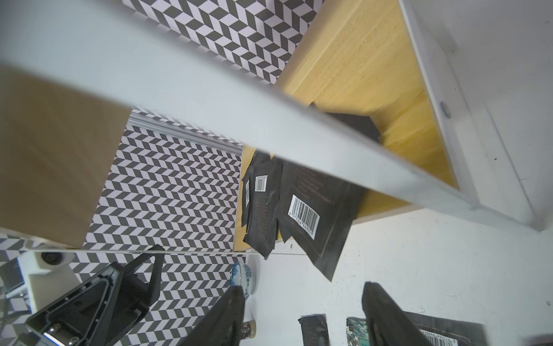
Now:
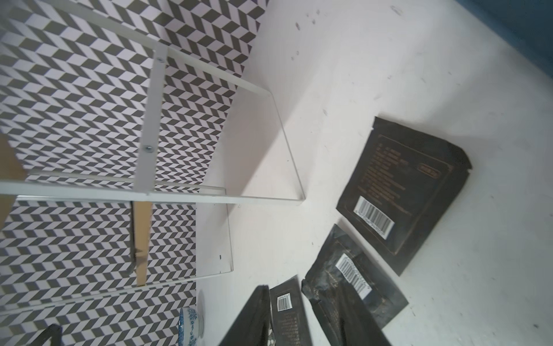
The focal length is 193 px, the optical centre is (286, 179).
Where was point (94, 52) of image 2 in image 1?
out of view
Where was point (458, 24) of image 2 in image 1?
out of view
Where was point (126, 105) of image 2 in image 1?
[223, 37]
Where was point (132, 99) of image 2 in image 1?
[232, 31]
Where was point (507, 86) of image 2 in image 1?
out of view
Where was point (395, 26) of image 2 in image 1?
out of view
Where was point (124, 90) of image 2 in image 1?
[227, 17]
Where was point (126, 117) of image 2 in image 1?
[217, 52]
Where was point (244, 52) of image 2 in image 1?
out of view
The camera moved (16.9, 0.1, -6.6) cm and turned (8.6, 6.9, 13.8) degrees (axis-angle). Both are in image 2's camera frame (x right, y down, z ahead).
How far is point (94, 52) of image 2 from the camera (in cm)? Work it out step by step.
Match in image 1: out of view, so can't triangulate
Depth ≈ 39.6 cm
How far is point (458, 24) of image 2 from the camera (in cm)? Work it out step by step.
Match in image 1: out of view, so can't triangulate
Depth ≈ 12.3 cm
